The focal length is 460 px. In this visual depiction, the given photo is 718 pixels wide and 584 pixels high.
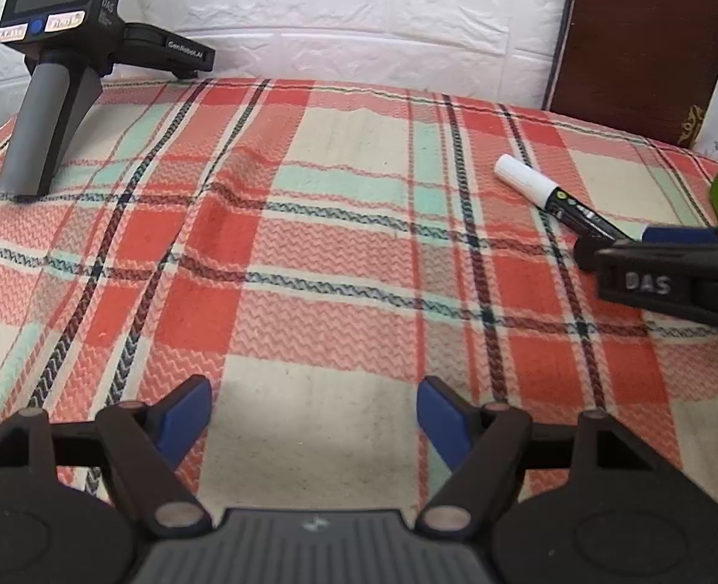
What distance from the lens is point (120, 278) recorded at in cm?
19.1

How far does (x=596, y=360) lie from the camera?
184 mm

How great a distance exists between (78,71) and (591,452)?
33.4 cm

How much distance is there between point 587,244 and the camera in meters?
0.21

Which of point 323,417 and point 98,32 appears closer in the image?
point 323,417

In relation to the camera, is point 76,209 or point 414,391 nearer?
point 414,391

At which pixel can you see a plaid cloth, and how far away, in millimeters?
(263, 263), 203 millimeters

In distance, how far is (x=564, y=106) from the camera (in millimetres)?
352

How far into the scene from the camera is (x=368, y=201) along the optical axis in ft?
0.78

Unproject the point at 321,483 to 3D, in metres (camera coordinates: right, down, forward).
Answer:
(-0.011, 0.064, 0.143)

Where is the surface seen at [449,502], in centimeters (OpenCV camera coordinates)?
(1.5, 3.2, 6.4)

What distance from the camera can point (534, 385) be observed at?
17.4cm

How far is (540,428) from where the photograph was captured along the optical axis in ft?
0.33

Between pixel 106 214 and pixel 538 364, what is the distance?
22.6 cm

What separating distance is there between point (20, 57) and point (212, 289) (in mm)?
393

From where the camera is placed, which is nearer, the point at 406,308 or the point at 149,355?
the point at 149,355

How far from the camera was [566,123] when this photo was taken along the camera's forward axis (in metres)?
0.34

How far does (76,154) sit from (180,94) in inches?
3.84
